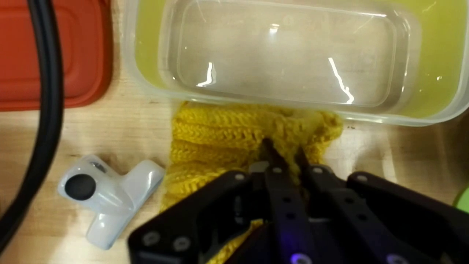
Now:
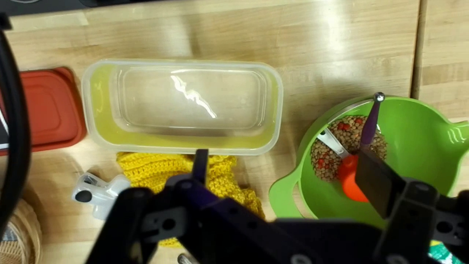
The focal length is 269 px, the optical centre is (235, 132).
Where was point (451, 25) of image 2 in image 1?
out of view
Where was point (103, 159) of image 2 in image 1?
[122, 137]
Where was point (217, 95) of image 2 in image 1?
[326, 48]
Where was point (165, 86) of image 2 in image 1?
[245, 27]
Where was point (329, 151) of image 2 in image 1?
out of view
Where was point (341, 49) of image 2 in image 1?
out of view
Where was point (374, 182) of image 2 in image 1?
on the gripper
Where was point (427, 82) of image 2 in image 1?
out of view
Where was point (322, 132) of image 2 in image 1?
out of view
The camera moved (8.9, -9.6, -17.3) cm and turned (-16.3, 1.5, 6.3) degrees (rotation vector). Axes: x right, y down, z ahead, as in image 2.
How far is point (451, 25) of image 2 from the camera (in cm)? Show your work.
In image 1: out of view, so can't triangulate
Estimated depth ≈ 35.4 cm
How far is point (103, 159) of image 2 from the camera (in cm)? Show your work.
In image 1: (122, 137)
Lens distortion: small
Corrected for the turn = (122, 137) rotated by (16.3, -1.5, -6.3) degrees = (107, 72)
Parallax in y = 72 − 159 = -87 px
Pixels from centre = 72 − 132 = -60 px
Depth = (focal length × move down − pixels from centre × move ahead) ÷ parallax = (269 × (-9.6) − (-60) × (-17.3)) ÷ (-87) = (-2582.4 − 1038) ÷ (-87) = -3620.4 ÷ (-87) = 41.6 cm
